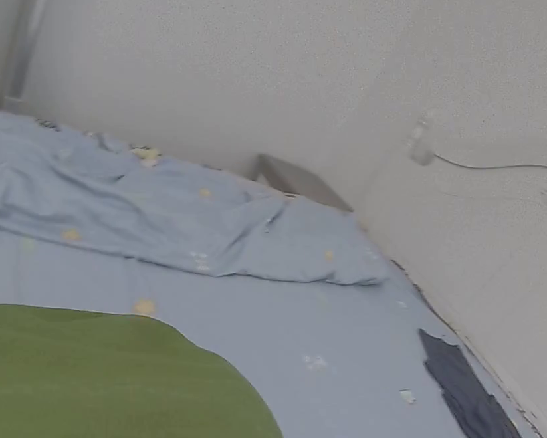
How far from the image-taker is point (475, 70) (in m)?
1.259

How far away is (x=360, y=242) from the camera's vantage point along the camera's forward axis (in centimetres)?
106.1

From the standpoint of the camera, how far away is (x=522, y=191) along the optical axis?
101.5 centimetres

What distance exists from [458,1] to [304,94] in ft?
2.851

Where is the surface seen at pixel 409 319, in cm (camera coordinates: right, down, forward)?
(40.3, 28.5, 94.2)

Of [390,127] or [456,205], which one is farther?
[390,127]

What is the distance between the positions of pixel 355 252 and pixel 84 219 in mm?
715

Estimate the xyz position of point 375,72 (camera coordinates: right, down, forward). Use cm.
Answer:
(54.2, -80.3, 180.3)

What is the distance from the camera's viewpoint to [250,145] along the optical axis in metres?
1.764

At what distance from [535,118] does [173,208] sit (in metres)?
1.202

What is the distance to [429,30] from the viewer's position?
1503 mm

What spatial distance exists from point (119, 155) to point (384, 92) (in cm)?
133.8

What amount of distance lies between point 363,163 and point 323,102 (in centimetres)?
38.6

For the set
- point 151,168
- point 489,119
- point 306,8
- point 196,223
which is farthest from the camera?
point 306,8

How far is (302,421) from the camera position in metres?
0.433

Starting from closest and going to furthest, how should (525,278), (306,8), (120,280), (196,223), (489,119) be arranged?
1. (120,280)
2. (196,223)
3. (525,278)
4. (489,119)
5. (306,8)

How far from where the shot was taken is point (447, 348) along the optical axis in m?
0.877

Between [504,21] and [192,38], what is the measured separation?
127.8cm

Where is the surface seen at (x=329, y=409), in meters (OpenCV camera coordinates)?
(0.090, 0.294, 0.480)

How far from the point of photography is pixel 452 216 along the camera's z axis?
120.7 centimetres

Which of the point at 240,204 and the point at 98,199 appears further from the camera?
the point at 240,204

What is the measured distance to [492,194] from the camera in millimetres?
1098

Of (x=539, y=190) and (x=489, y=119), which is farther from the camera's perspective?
(x=489, y=119)
